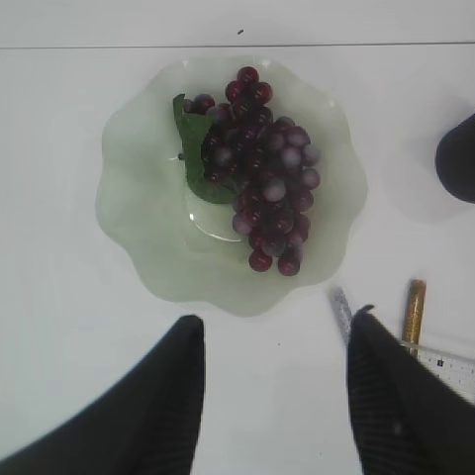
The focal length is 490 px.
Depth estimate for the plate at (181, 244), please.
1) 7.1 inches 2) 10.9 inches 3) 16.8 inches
3
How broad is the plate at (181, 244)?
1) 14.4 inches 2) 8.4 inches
2
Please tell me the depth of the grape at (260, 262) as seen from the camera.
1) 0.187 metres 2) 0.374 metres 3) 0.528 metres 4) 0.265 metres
2
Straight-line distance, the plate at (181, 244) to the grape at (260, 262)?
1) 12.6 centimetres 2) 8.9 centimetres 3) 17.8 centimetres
2
